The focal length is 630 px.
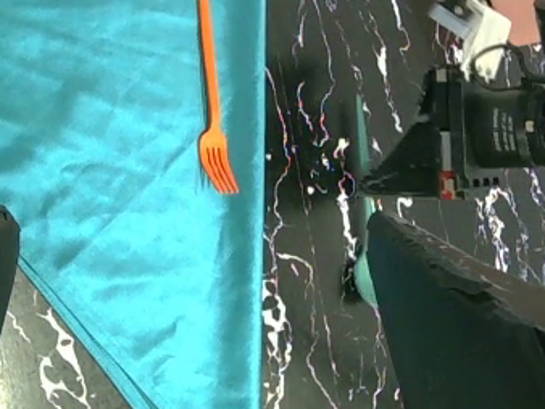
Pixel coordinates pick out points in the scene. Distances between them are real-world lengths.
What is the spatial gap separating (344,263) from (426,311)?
415 mm

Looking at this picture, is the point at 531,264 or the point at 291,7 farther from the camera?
the point at 531,264

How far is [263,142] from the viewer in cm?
47.9

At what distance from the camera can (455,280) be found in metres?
0.107

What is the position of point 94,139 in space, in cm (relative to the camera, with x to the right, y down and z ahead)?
(-11.4, -4.2, 39.3)

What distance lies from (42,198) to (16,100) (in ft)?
0.202

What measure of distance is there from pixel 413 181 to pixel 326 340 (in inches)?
5.59

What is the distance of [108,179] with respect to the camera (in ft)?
1.305

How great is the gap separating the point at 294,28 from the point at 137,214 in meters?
0.213

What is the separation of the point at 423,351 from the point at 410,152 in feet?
1.295

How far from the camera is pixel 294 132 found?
0.505 metres

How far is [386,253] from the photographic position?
0.141 metres

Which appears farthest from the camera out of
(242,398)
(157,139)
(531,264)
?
(531,264)

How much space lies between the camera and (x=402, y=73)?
0.599 metres

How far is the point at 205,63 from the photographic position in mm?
451

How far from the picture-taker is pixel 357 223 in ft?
1.784

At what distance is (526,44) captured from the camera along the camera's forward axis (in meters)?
0.700

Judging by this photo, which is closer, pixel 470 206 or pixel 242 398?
pixel 242 398

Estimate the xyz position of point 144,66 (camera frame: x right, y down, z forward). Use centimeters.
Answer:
(-8.8, -9.5, 41.9)

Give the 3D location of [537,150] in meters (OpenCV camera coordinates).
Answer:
(0.175, -0.037, 0.436)

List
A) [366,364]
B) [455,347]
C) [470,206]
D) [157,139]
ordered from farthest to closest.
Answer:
1. [470,206]
2. [366,364]
3. [157,139]
4. [455,347]

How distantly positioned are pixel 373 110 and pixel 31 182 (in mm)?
318

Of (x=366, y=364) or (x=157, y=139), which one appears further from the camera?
(x=366, y=364)
